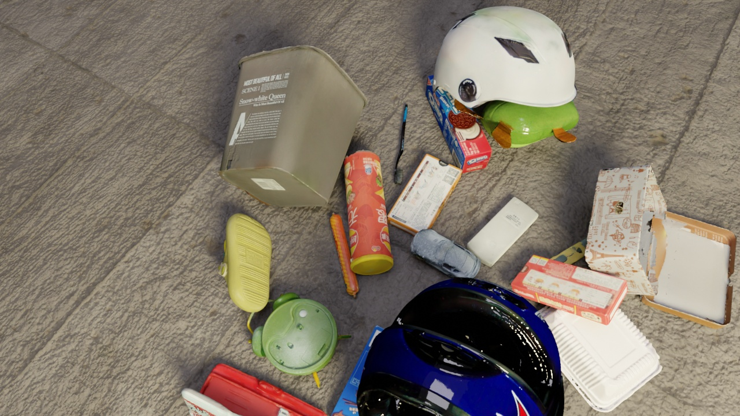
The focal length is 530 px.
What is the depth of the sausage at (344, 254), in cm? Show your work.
Edges: (333, 213), (354, 296)
Actual size ≈ 14.9 cm
Apparent size = √((354 - 333)² + (296 - 213)²) = 86 px
Distance = focal length · actual size / apparent size = 530 · 14.9 / 86 = 91.8 cm
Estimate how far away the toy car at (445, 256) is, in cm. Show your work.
Edges: (413, 237), (477, 273)
Actual size ≈ 12.3 cm
Apparent size = √((477 - 413)² + (273 - 237)²) = 73 px
Distance = focal length · actual size / apparent size = 530 · 12.3 / 73 = 89.3 cm
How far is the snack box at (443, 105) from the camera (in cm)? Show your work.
Edges: (432, 75), (473, 171)
Actual size ≈ 20.0 cm
Apparent size = √((473 - 432)² + (171 - 75)²) = 104 px
Distance = focal length · actual size / apparent size = 530 · 20.0 / 104 = 101.9 cm
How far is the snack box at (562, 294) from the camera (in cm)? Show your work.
Edges: (519, 271), (620, 304)
Actual size ≈ 16.3 cm
Apparent size = √((620 - 519)² + (304 - 271)²) = 106 px
Distance = focal length · actual size / apparent size = 530 · 16.3 / 106 = 81.5 cm
